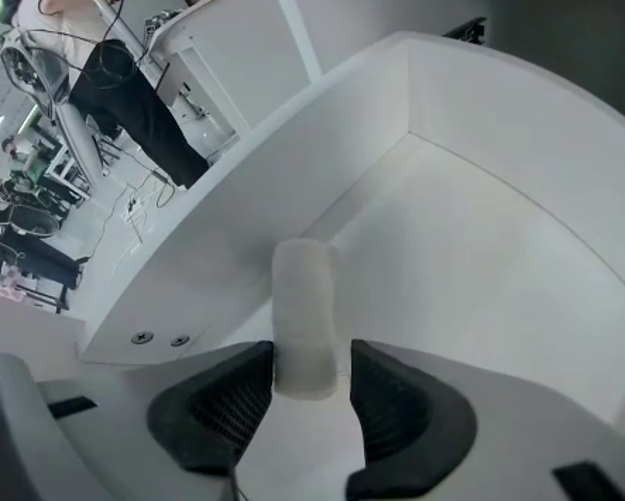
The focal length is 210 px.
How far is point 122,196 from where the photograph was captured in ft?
4.59

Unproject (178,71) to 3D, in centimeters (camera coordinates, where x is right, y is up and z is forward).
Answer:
(-75.5, 98.4, 82.9)

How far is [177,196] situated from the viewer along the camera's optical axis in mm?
1118

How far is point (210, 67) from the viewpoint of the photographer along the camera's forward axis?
42.2 cm

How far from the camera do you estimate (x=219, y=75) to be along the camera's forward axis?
1.475 ft

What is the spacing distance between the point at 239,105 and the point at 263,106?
0.08 meters

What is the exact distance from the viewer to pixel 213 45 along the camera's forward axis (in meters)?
0.38

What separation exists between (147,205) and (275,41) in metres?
1.29

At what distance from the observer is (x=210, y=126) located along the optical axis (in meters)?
1.45

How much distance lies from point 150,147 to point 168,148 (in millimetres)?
90

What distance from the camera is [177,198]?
3.658 ft

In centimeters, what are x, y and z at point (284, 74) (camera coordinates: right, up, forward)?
(-9.2, 56.2, 54.8)

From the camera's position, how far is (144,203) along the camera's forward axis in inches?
48.10

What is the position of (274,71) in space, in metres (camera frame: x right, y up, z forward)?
(-0.120, 0.554, 0.525)

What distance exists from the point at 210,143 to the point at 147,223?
2.304 ft

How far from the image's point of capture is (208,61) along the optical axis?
1.332 ft
